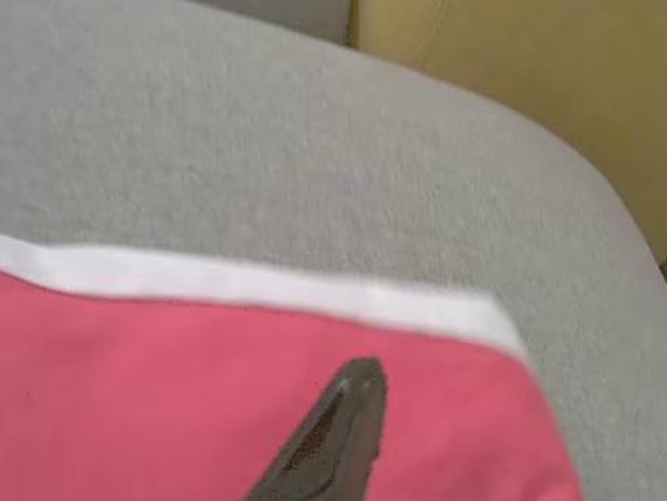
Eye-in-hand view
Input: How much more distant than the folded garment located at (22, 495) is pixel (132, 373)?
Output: 0.024 metres
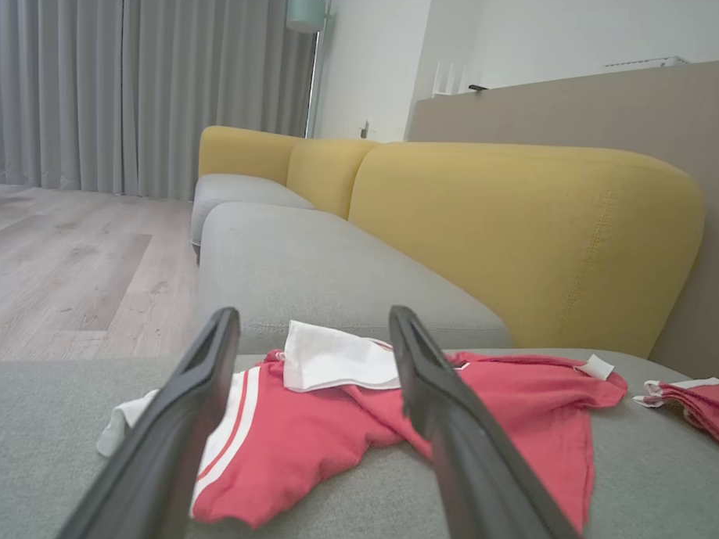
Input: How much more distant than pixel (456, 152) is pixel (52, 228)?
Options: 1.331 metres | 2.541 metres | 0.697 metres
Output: 0.697 metres
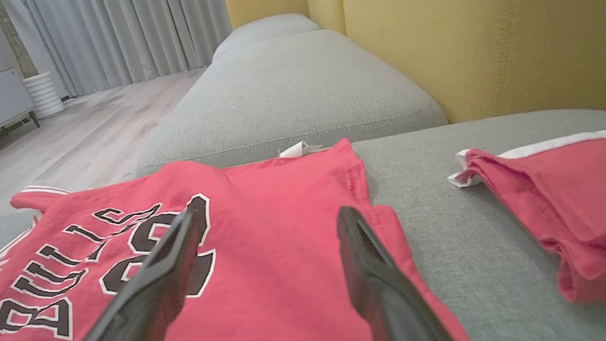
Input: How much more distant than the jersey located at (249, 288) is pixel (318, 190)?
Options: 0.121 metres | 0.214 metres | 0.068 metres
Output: 0.068 metres
